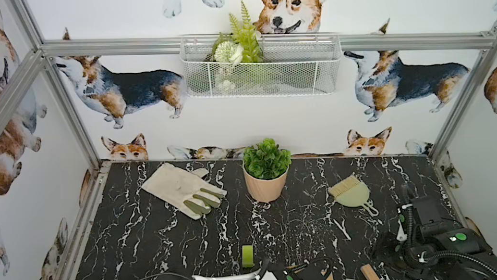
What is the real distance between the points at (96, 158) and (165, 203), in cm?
33.2
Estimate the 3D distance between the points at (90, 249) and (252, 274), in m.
0.623
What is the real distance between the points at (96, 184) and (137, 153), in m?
0.170
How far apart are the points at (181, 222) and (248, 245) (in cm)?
22.3
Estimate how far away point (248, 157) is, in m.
1.047
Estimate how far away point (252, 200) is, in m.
1.126
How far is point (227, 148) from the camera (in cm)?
125.5
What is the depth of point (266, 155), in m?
1.046
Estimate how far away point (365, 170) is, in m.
1.215
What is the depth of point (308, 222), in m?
1.078
